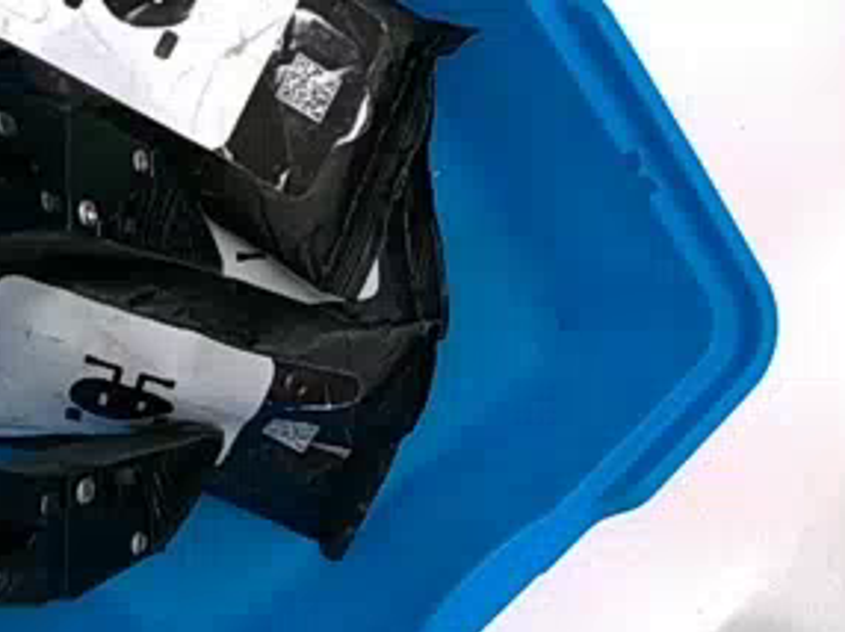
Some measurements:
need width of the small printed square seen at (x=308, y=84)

approximately 0.6 inches

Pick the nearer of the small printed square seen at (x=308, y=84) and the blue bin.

the small printed square

